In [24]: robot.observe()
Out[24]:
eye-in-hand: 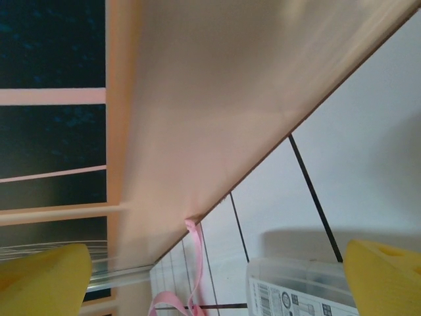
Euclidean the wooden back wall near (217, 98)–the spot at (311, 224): 9.2 cm
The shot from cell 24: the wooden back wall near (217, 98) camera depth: 13.0 cm
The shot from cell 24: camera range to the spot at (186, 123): 14.4 cm
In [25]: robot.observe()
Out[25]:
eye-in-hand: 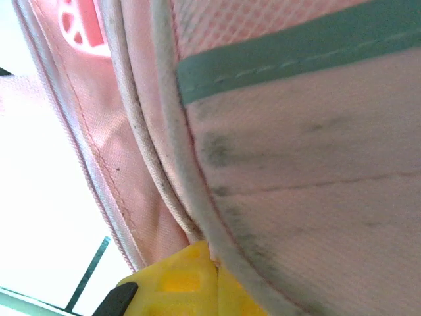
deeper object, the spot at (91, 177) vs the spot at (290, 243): the spot at (91, 177)
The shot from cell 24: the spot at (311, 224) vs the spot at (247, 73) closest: the spot at (247, 73)
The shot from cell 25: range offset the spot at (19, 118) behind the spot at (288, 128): 6.4 cm
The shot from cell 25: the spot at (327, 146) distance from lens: 6.1 cm
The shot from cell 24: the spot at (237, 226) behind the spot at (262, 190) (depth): 3.9 cm
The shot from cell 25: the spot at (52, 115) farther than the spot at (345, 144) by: 6.8 cm
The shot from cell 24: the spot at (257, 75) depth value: 12.0 cm
